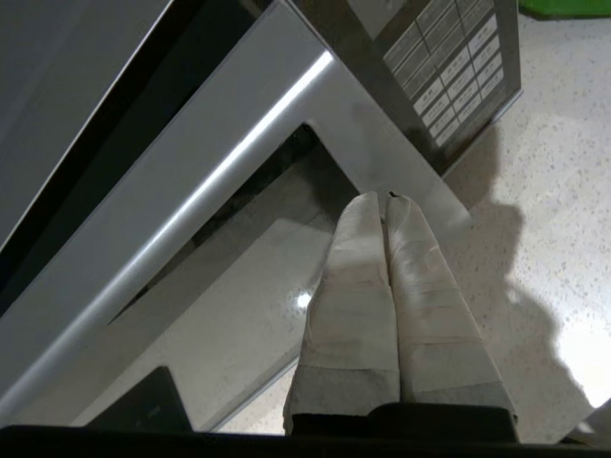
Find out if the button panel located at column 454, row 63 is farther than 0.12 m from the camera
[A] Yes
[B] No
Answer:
A
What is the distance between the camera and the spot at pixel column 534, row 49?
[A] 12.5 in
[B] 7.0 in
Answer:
A
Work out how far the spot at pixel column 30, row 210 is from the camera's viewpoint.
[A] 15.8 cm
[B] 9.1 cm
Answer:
A
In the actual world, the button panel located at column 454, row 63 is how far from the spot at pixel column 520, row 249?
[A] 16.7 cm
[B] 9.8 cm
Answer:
A
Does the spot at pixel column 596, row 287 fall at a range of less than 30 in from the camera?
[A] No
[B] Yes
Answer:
B
